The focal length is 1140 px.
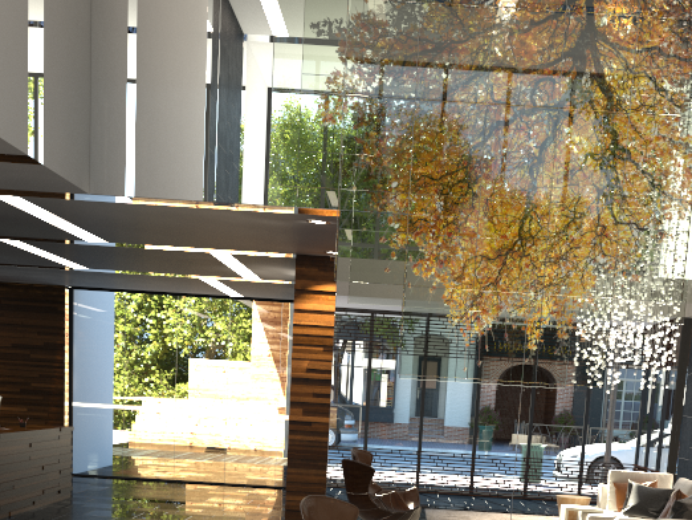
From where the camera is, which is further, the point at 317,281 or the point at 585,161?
the point at 317,281

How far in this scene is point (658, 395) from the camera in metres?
8.46

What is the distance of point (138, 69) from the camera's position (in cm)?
890

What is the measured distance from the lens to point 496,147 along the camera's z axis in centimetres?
778

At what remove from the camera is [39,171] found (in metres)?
8.02

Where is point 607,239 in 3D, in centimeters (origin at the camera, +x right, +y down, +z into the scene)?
(168, -13, 768)

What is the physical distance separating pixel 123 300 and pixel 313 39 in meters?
10.7

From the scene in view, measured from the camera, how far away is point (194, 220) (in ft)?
32.2

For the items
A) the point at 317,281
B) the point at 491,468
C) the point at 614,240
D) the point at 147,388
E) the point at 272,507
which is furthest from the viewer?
the point at 147,388

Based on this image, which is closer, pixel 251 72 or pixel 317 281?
pixel 251 72

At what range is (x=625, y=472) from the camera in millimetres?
8412

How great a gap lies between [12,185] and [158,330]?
9394 mm

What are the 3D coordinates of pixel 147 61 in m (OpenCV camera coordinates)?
(-1.38, -1.31, 8.90)

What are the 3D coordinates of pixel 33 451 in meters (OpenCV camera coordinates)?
(-3.53, 2.10, 13.02)

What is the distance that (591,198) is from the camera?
7719 mm

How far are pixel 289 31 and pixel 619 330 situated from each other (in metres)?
3.04

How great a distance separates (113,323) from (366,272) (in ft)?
35.7

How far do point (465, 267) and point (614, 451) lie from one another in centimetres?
193

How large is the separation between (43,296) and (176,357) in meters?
2.10

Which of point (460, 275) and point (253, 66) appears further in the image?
point (253, 66)

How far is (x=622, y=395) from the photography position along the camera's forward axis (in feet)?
27.8

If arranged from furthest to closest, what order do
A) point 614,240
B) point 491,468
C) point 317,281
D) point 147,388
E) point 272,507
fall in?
point 147,388
point 272,507
point 317,281
point 491,468
point 614,240

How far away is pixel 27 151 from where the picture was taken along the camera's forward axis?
24.5 feet
